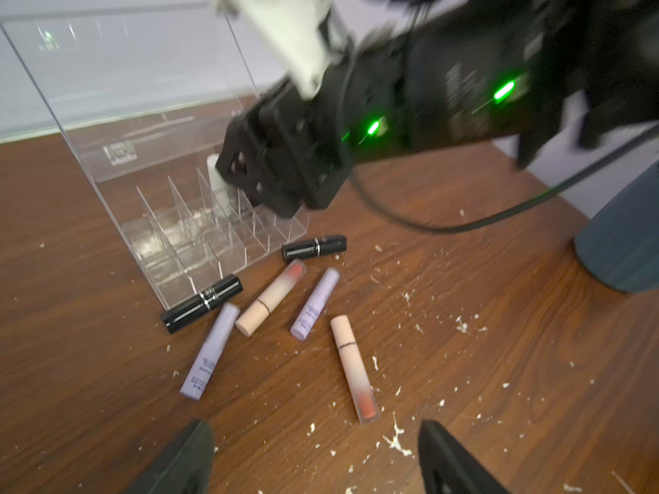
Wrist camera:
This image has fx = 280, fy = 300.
At what distance from the camera does the spot at [356, 448] appear?
Its depth is about 22.8 cm.

Does the spot at [541, 301] appear deeper in the image than the spot at [607, 415]? Return a boolean.
True

Check whether the distance from the camera to the spot at [534, 434] is below 70 cm. Return a boolean.
True

If I'm looking through this camera, how far away is the spot at [234, 299]?
Depth: 27.8 cm.

